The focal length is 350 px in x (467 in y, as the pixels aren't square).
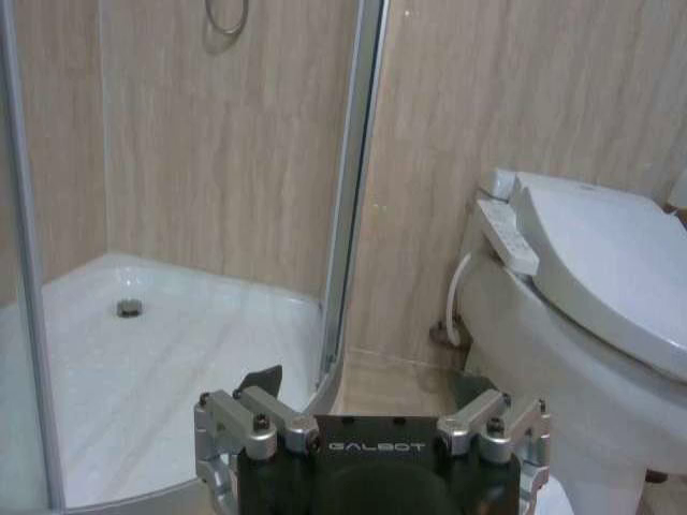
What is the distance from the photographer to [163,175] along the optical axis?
1.208 m

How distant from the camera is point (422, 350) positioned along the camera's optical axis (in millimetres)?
1335

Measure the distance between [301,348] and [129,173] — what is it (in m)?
0.752

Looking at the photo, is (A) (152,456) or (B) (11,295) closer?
(B) (11,295)

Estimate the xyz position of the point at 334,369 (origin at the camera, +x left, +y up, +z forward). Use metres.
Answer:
(0.038, -0.208, 0.918)

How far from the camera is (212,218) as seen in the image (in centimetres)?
123.7

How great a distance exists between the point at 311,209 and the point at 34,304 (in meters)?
0.833

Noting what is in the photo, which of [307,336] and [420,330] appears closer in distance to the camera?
[307,336]

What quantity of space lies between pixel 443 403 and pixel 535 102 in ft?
2.701

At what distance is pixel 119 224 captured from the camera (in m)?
1.237

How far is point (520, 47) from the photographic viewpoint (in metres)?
1.141

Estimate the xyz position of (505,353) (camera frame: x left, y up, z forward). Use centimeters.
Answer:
(-39.7, -17.2, 89.2)

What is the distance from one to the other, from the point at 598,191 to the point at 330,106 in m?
0.819

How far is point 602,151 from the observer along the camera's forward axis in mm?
1210

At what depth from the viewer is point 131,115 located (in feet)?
3.828

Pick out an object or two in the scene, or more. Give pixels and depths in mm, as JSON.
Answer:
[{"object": "toilet", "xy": [601, 291], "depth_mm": 668}, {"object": "white tray", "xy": [140, 366], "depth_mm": 923}]

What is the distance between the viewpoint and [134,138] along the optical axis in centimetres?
118.2

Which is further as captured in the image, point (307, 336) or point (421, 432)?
point (307, 336)
